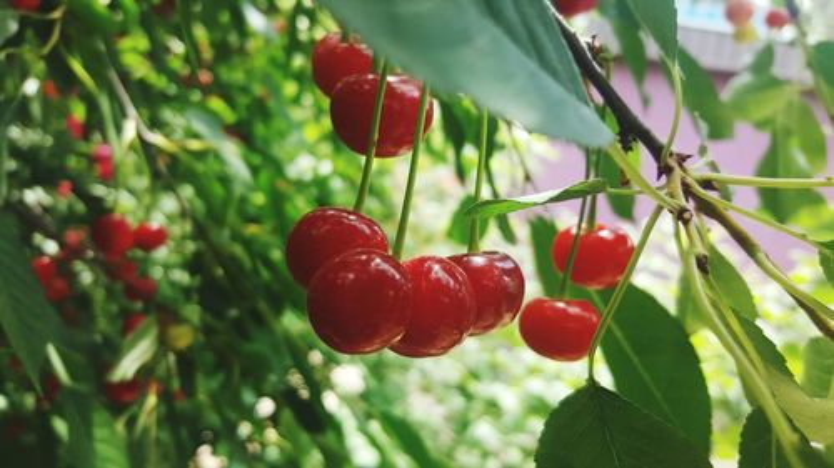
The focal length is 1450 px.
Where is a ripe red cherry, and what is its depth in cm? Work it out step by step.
Location: (392, 114)
Edge pixels: (331, 109), (432, 117)
Apparent span = √((432 − 331)² + (117 − 109)²) = 101 px
Physical span ≈ 2.0 cm
Depth = focal length × physical span ÷ apparent span = 1450 × 2.0 ÷ 101 = 28.7 cm
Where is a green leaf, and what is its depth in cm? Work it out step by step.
Location: (611, 435)
Edge pixels: (544, 427), (706, 455)
Apparent span = √((706 − 544)² + (455 − 427)²) = 164 px
Physical span ≈ 3.1 cm
Depth = focal length × physical span ÷ apparent span = 1450 × 3.1 ÷ 164 = 27.4 cm
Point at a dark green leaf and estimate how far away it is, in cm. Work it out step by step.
Location: (658, 365)
Edge pixels: (622, 297), (708, 452)
Apparent span = √((708 − 622)² + (452 − 297)²) = 177 px
Physical span ≈ 4.1 cm
Depth = focal length × physical span ÷ apparent span = 1450 × 4.1 ÷ 177 = 33.6 cm
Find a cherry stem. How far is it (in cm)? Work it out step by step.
Location: (411, 175)
Edge pixels: (397, 258), (426, 84)
Apparent span = √((426 − 397)² + (258 − 84)²) = 176 px
Physical span ≈ 3.3 cm
Depth = focal length × physical span ÷ apparent span = 1450 × 3.3 ÷ 176 = 27.2 cm
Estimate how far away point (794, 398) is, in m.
0.24
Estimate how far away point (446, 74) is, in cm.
17.8
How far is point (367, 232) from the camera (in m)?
0.27
